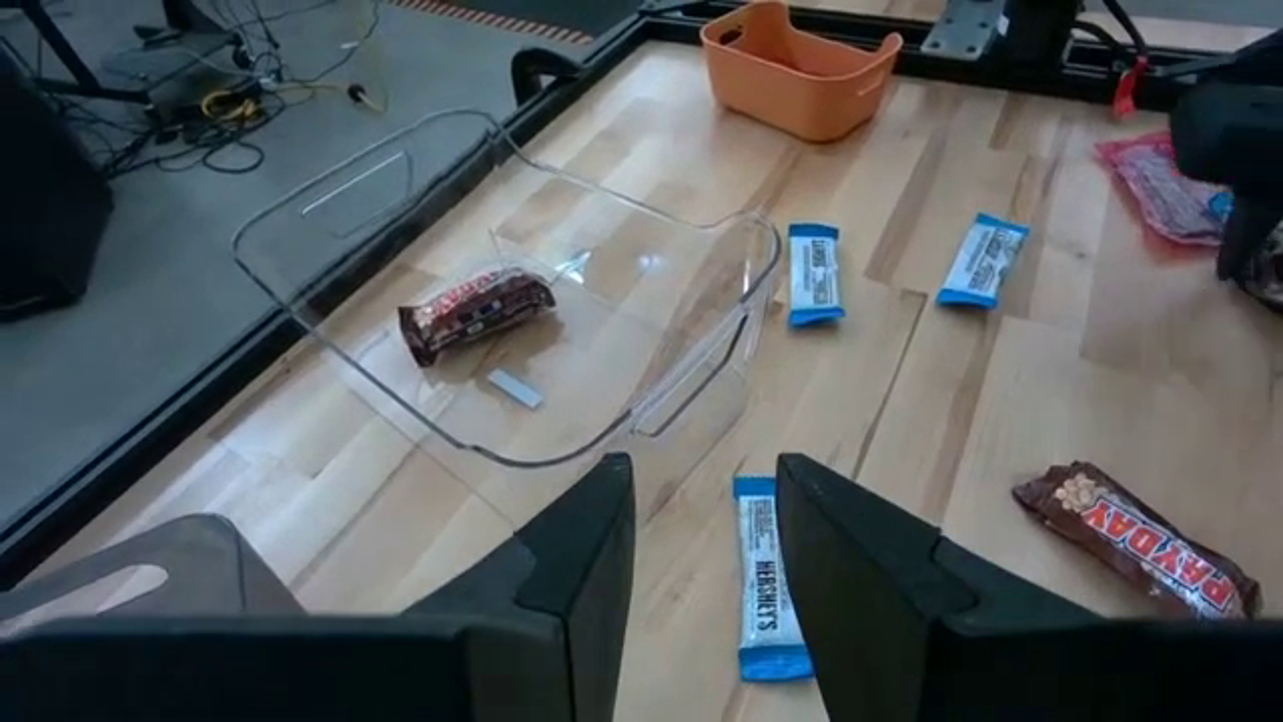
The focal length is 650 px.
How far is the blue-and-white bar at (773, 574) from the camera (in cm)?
29.2
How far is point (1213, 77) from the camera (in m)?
0.501
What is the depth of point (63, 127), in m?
2.154
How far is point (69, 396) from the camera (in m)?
1.653
